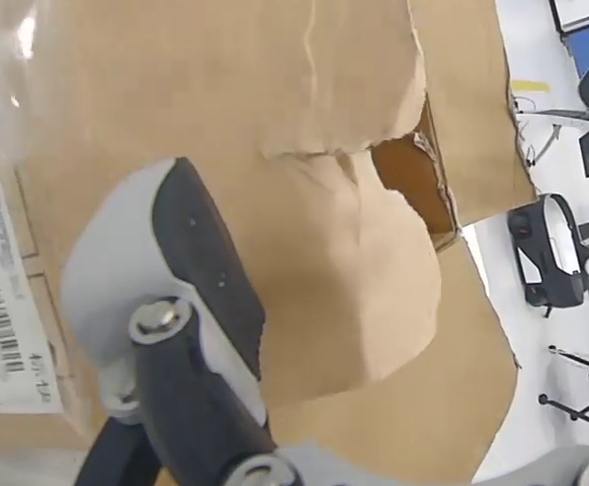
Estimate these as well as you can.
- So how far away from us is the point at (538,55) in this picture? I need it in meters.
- Approx. 4.15m.
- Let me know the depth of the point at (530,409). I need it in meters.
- Approx. 2.56m.
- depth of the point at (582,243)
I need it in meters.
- Approx. 2.85m.
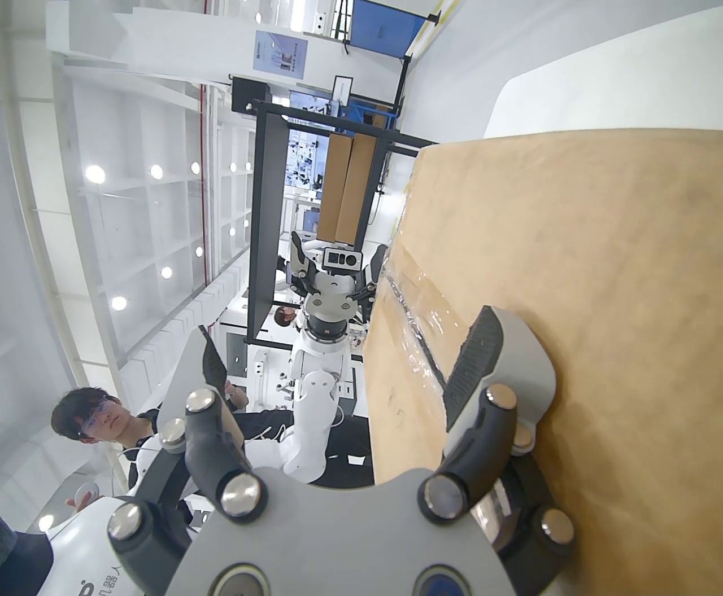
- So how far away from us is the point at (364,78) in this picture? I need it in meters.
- Approx. 3.22m.
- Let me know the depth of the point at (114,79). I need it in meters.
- Approx. 3.12m.
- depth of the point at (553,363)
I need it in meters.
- Approx. 0.08m.
